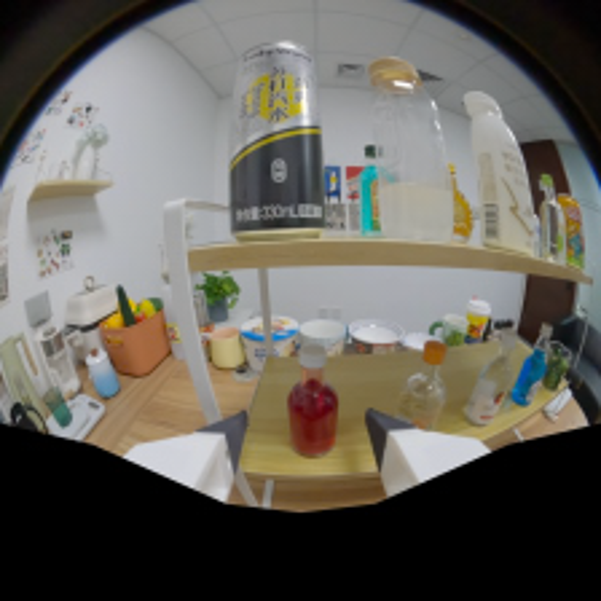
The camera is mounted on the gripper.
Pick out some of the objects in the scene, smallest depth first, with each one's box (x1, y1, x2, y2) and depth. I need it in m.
- black and silver can: [231, 40, 325, 241], 0.100 m
- clear glass bottle: [368, 56, 453, 241], 0.105 m
- clear glass bottle: [400, 341, 445, 429], 0.143 m
- red liquid bottle: [287, 346, 338, 456], 0.148 m
- clear glass bottle: [448, 164, 472, 244], 0.203 m
- blue bottle: [360, 145, 381, 236], 0.207 m
- orange basket: [99, 311, 172, 376], 0.489 m
- yellow cup: [467, 300, 491, 343], 0.545 m
- yellow cup: [209, 327, 244, 368], 0.549 m
- white plastic tub: [241, 317, 298, 373], 0.558 m
- white bowl: [300, 319, 346, 357], 0.586 m
- green potted plant: [196, 271, 241, 322], 1.278 m

